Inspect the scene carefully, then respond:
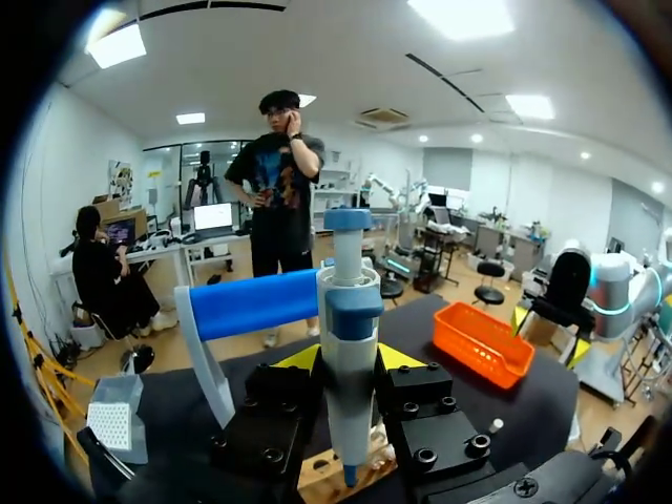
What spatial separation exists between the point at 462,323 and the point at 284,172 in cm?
94.8

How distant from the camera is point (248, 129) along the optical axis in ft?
14.775

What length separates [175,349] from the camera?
1279 millimetres

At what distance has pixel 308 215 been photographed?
3.621ft

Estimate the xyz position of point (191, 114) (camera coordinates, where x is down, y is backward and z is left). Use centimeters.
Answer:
(-277.6, -271.3, 290.8)

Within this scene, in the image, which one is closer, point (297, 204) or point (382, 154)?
point (297, 204)

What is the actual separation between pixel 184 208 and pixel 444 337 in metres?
3.219

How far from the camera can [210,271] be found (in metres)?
2.677

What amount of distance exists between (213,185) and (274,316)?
2986 millimetres

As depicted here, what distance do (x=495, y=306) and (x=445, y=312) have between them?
231.0 centimetres

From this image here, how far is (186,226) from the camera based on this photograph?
13.555 ft

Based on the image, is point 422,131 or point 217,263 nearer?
point 217,263

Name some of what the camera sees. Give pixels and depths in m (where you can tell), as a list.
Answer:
- rack [320, 478]
- pipette [349, 316]: 0.074 m
- white tip box [113, 415]

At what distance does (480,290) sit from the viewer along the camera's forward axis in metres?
1.815

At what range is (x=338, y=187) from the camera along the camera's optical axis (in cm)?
491.3

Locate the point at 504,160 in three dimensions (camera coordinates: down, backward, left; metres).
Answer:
(-2.394, -3.826, -3.675)

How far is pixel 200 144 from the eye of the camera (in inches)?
158.14

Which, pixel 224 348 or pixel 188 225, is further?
pixel 188 225
